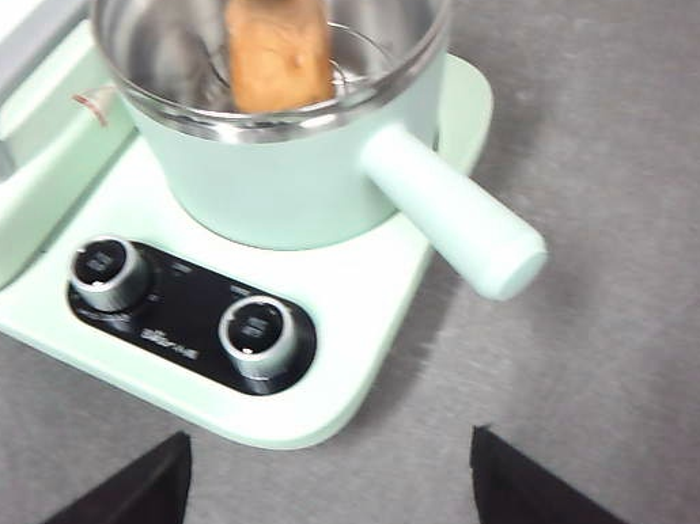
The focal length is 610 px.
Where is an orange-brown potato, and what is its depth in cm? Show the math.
Position in the image: (277, 49)
Opposite edges: (229, 50), (330, 42)
Apparent size = sqrt((330 - 229)^2 + (50 - 42)^2) = 101 px
True size ≈ 4.5 cm
Depth = focal length * true size / apparent size = 610 * 4.5 / 101 = 27.2 cm
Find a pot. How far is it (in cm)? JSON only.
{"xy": [290, 158], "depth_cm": 25.1}
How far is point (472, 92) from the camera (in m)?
0.352
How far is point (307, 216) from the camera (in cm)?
28.7
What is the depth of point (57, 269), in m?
0.317
